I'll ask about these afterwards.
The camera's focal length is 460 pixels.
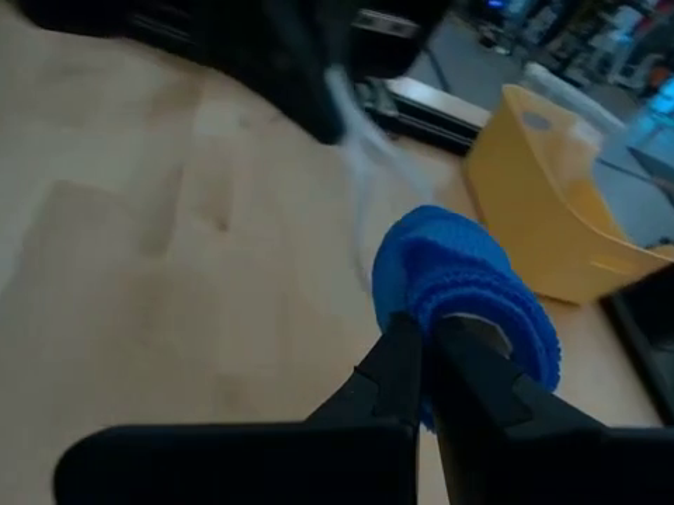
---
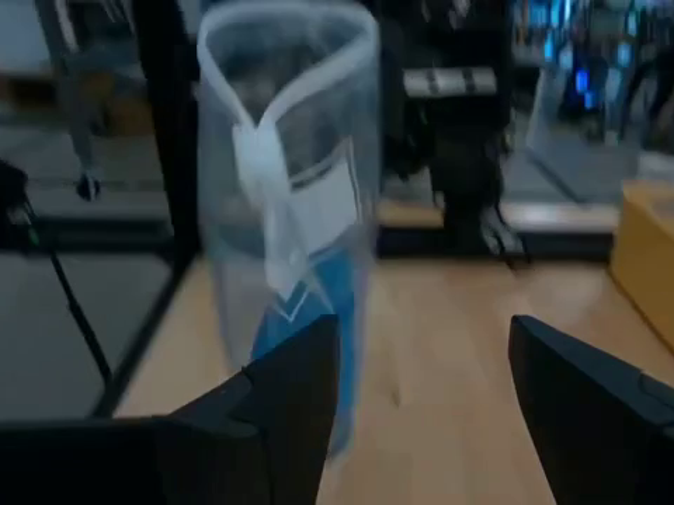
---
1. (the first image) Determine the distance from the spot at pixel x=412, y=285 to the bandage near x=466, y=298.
1.5 cm.
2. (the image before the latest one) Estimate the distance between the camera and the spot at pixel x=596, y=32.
358.6 cm.
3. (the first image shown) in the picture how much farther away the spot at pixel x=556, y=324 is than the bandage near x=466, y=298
39.3 cm.
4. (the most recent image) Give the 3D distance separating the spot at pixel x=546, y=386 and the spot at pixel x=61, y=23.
278.5 cm.
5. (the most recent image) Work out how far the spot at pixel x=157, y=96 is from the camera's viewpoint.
51.2 cm.
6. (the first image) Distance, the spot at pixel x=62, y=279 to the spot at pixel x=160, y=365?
8.6 cm.
